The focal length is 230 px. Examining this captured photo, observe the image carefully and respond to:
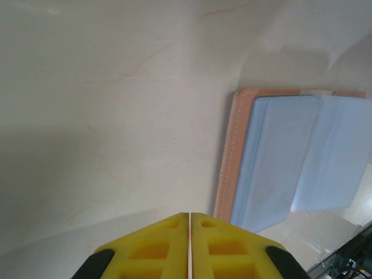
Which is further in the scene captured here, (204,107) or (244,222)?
(244,222)

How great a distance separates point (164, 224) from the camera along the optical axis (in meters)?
0.08

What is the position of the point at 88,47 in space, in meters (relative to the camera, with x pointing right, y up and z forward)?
(-0.033, 0.031, 0.076)

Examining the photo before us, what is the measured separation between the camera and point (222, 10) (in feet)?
0.32

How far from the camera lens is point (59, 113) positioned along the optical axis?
0.254 feet

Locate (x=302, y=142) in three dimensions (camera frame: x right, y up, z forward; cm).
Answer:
(8.0, -0.2, 15.6)

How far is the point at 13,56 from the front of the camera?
6.6 centimetres

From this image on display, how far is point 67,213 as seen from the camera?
0.09m

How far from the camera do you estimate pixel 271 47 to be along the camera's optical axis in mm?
123

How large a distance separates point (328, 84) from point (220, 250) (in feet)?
0.50

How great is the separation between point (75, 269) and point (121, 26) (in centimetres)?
10.4

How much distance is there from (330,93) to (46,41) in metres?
0.18

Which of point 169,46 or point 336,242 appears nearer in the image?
point 169,46

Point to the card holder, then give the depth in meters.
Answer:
(279,157), 0.145 meters

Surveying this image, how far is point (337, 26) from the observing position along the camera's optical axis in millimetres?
150

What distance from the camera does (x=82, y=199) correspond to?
3.63 inches

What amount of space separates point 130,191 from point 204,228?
0.04m

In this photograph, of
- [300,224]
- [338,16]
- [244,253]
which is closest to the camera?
[244,253]
